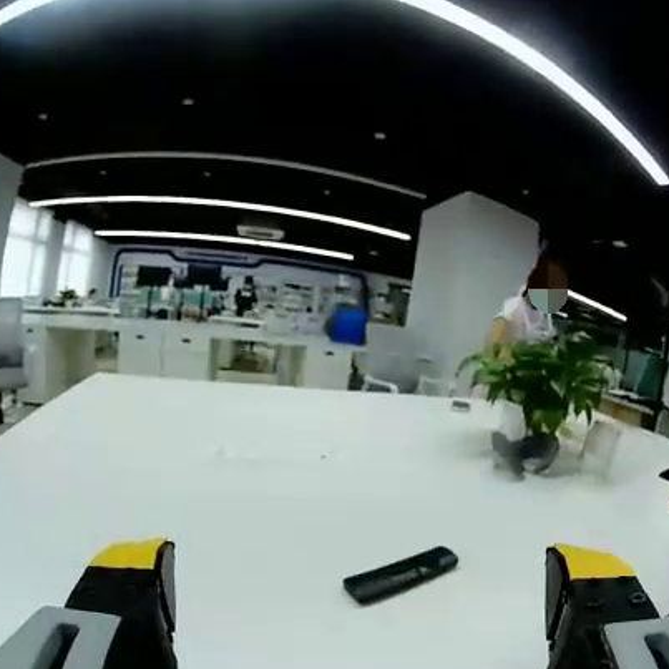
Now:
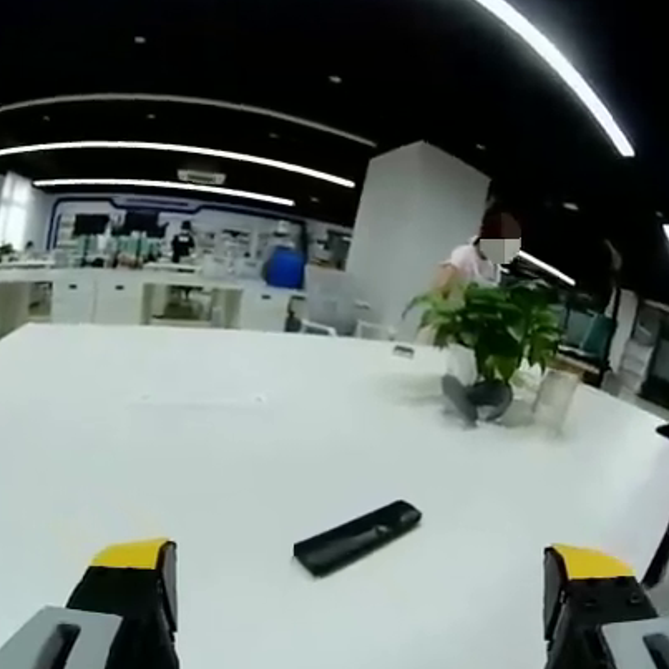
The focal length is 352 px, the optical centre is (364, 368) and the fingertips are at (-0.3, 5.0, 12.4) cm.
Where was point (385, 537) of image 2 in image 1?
[425, 576]
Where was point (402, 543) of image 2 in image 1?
[440, 583]
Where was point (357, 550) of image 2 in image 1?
[399, 586]
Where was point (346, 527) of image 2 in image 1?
[391, 566]
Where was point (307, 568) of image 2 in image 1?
[354, 599]
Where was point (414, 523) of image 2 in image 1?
[451, 566]
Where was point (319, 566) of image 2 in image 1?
[364, 598]
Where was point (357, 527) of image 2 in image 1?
[401, 567]
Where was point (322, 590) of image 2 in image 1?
[363, 620]
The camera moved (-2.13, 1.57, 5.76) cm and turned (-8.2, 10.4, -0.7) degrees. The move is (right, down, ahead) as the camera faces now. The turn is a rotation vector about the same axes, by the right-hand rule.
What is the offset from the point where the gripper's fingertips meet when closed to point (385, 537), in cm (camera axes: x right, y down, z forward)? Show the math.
Same point in image 1: (425, 576)
Lens distortion: too large to triangulate
Estimated depth ≈ 32.6 cm
Right of the camera ≈ 2.1 cm
Down from the camera ≈ 17.0 cm
From the fingertips = (right, down, depth) - fingertips = (2.1, 17.0, 32.6) - (-0.3, 5.0, 12.4) = (2.4, 12.0, 20.2) cm
Would the fingertips close on that exact spot? no
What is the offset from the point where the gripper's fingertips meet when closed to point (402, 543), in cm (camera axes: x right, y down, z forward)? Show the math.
Same point in image 1: (440, 583)
Lens distortion: too large to triangulate
Estimated depth ≈ 33.3 cm
Right of the camera ≈ 3.9 cm
Down from the camera ≈ 18.3 cm
From the fingertips = (right, down, depth) - fingertips = (3.9, 18.3, 33.3) - (-0.3, 5.0, 12.4) = (4.2, 13.3, 20.9) cm
Would the fingertips close on that exact spot? no
